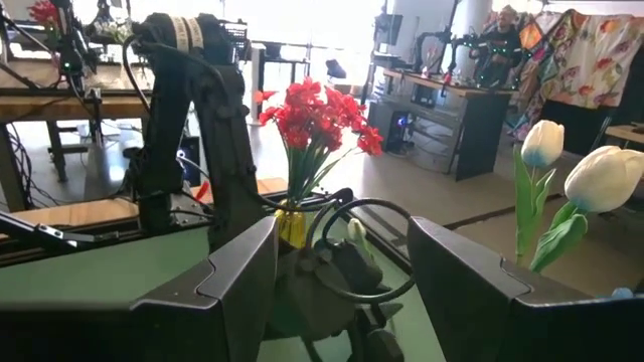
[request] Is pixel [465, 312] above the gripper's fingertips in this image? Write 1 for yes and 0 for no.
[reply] 0
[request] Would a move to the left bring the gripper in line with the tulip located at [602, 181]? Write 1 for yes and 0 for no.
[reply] 0
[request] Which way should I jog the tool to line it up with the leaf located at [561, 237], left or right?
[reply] Right
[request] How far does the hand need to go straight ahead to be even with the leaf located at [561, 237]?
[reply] 0.107 m
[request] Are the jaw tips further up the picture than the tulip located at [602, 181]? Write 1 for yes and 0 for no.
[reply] 0
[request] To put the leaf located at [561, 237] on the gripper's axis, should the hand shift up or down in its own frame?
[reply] Down
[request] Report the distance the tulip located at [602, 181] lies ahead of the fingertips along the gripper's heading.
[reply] 0.094 m
